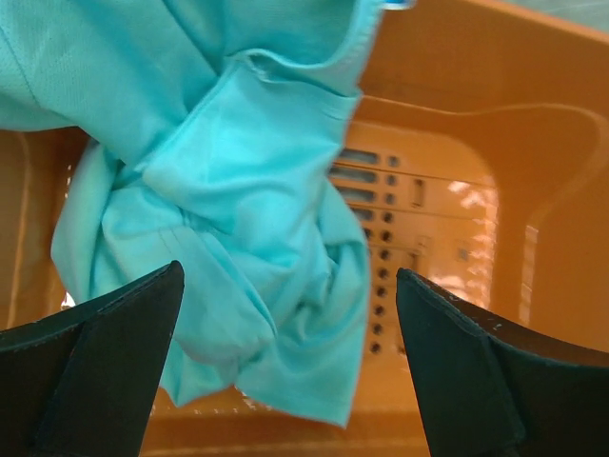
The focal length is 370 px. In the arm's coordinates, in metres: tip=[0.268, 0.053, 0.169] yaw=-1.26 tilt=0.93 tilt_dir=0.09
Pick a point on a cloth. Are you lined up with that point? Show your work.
Cloth: at (214, 105)
Going straight down, the gripper lands at: (258, 262)
Gap right in the picture: about -0.028 m
Gap up in the picture: about 0.090 m
Picture right, in the arm's axes = (cos(yaw), sin(yaw)) = (cos(-1.26), sin(-1.26)) = (0.306, -0.952)
Picture up, in the arm's axes = (-sin(yaw), cos(yaw)) = (0.952, 0.306)
Move = gap right * picture right + gap up * picture up = -0.028 * (0.306, -0.952) + 0.090 * (0.952, 0.306) = (0.077, 0.054) m
Target = tip + move = (0.268, 0.053) + (0.077, 0.054) = (0.345, 0.107) m
Distance to move = sqrt(0.077^2 + 0.054^2) = 0.094 m
Lined up (within 0.02 m)? 0.094 >= 0.02, so no
